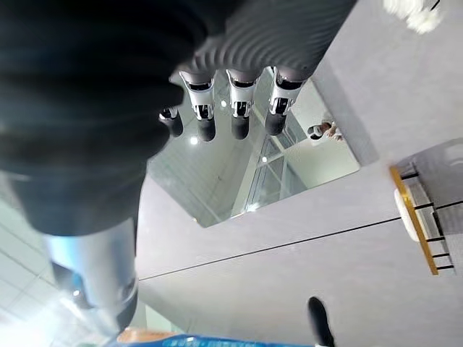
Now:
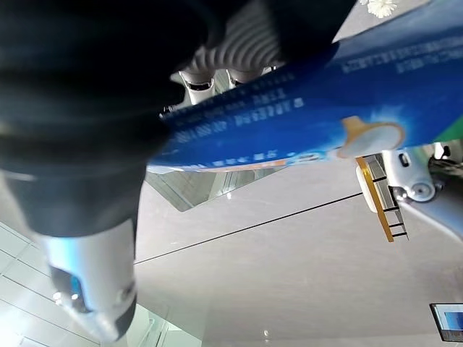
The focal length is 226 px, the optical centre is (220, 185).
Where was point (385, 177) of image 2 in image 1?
[429, 204]
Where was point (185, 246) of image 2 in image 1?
[208, 262]
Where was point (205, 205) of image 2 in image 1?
[227, 222]
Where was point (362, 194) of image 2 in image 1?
[400, 218]
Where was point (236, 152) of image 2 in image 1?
moved
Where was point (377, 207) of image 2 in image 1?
[419, 235]
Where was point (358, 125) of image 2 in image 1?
moved
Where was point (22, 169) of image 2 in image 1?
on the gripper
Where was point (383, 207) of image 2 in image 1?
[426, 237]
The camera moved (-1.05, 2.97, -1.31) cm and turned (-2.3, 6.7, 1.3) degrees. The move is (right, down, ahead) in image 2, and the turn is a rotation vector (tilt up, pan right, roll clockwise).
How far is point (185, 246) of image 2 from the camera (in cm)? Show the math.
Same point in image 1: (208, 262)
Lens distortion: small
Without the rotation = (208, 262) rotated by (2.3, -6.7, -1.3) degrees = (183, 253)
Shift in y = 253 - 246 = 7 px, too small to triangulate
Depth ≈ 115.4 cm
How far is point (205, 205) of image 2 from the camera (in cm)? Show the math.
Same point in image 1: (227, 222)
Lens distortion: small
Without the rotation = (227, 222) rotated by (2.3, -6.7, -1.3) degrees = (201, 213)
Shift in y = 213 - 205 = 8 px, too small to triangulate
Depth ≈ 89.9 cm
